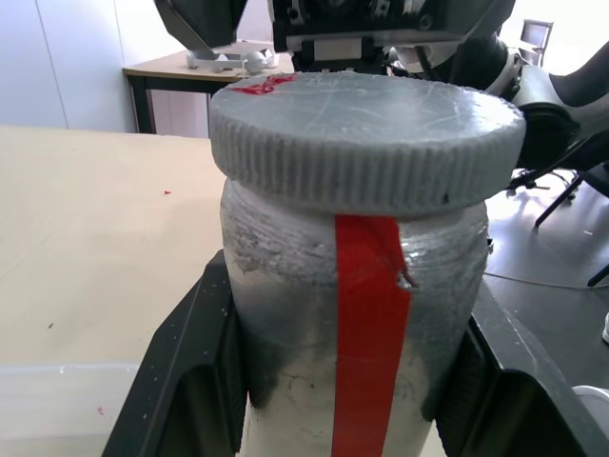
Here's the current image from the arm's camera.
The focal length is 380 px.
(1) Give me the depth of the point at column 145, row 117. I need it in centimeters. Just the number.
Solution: 115.1
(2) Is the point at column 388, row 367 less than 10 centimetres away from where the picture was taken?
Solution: yes
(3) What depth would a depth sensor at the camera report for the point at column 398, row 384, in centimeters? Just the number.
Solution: 6.2
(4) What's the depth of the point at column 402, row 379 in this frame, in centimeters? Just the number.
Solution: 6.1
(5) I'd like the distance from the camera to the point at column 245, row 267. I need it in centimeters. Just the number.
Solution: 6.0
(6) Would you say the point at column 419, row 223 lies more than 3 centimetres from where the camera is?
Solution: yes
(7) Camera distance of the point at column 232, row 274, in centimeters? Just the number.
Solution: 6.4
